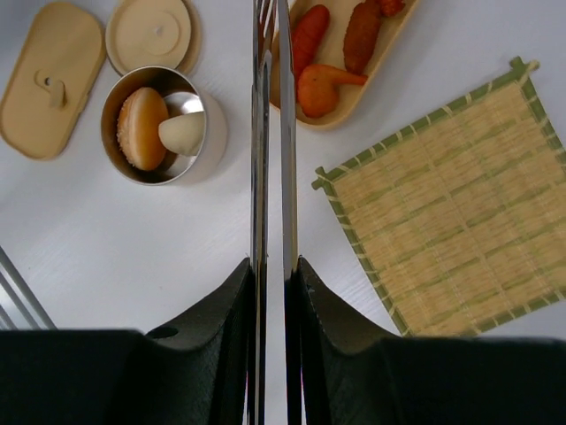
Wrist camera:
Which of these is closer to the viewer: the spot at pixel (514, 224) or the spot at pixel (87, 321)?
spot at pixel (514, 224)
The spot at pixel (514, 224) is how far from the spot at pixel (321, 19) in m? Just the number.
0.27
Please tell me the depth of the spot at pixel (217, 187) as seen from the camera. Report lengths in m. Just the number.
0.39
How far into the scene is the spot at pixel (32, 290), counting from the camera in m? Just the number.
0.45
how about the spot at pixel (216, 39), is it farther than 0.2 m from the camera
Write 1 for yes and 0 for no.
1
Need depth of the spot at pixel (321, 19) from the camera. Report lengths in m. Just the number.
0.33
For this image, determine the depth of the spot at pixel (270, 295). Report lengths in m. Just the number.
0.38
